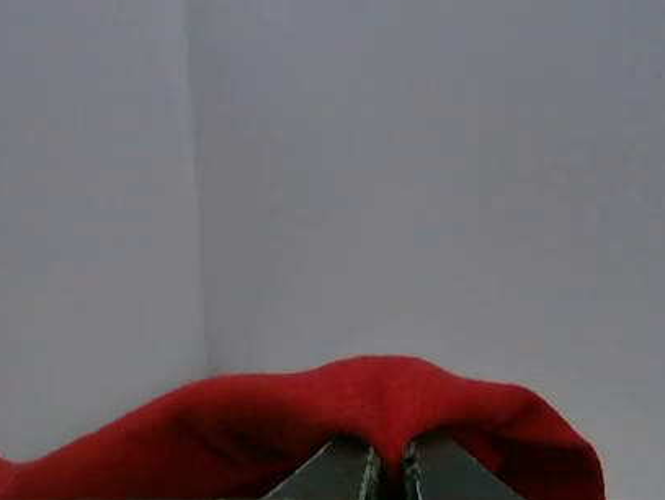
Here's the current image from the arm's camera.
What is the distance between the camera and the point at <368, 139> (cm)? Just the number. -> 72.1
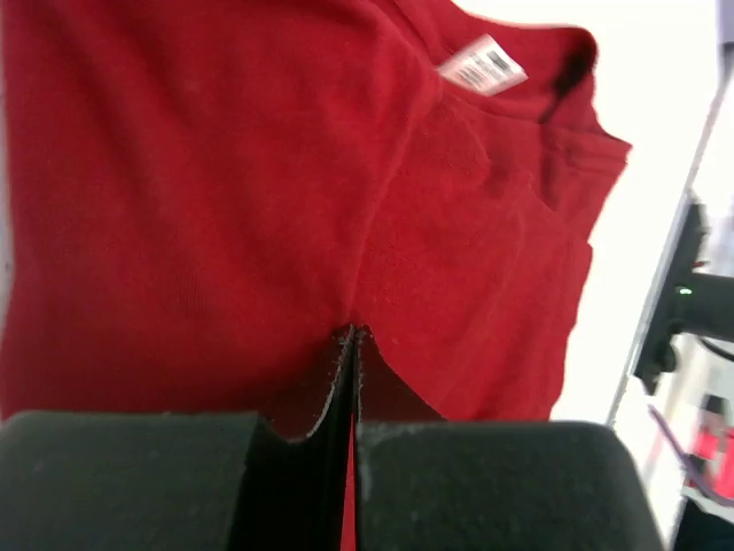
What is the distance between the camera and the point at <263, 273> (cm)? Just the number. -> 11.9
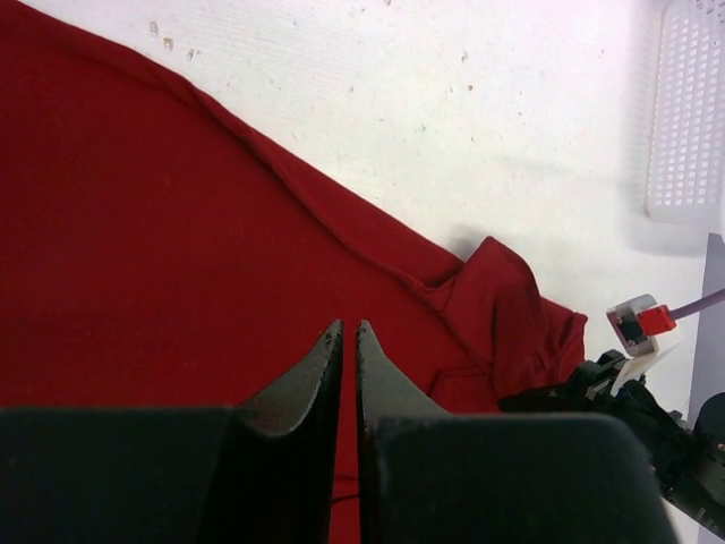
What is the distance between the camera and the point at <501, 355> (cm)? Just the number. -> 43.2
